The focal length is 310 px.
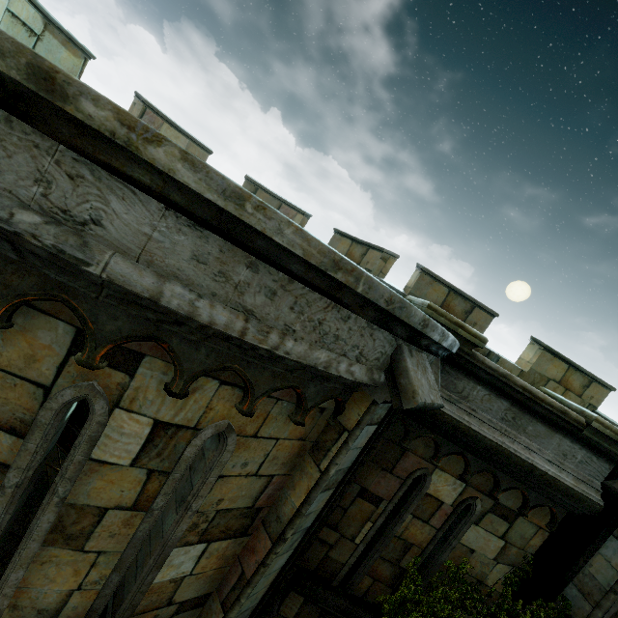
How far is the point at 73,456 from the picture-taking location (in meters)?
2.22

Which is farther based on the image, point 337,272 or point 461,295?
point 461,295

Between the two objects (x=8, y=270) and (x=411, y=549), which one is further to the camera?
(x=411, y=549)

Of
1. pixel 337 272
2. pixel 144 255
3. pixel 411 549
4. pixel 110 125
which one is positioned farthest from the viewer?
pixel 411 549

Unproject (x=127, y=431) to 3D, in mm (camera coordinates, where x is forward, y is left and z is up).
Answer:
(2289, 1341, -905)

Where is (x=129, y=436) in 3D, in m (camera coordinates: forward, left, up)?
(2.31, 1.34, -0.96)

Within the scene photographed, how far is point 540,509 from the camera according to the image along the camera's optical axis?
196 inches

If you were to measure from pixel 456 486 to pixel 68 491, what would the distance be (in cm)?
512

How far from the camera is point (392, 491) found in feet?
16.2

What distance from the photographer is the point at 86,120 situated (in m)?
1.42

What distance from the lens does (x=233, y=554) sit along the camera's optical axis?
11.3 feet

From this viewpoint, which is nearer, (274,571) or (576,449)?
(274,571)

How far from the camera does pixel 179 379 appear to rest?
85.9 inches

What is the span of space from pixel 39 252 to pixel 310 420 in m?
2.52

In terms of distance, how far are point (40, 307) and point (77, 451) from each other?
41.8 inches

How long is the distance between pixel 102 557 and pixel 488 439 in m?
4.70

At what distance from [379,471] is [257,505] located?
2347 mm

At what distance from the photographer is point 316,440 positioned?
332cm

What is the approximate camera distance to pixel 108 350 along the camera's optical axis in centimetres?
202

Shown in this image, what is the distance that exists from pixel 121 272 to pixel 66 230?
1.09 feet

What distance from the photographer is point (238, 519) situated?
3.21 metres

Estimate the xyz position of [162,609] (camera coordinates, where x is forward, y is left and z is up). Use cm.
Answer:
(319, 151, -311)

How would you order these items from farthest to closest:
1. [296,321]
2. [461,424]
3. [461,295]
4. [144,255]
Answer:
[461,295], [461,424], [296,321], [144,255]
